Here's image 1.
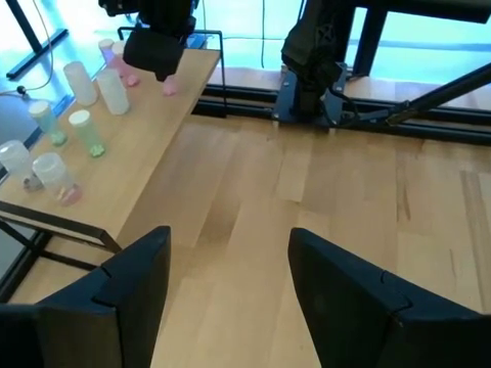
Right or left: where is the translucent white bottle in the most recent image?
Left
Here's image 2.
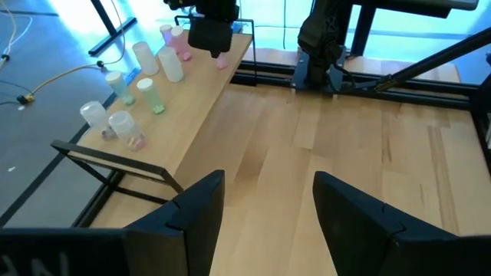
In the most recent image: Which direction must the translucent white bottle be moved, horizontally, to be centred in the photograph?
Right
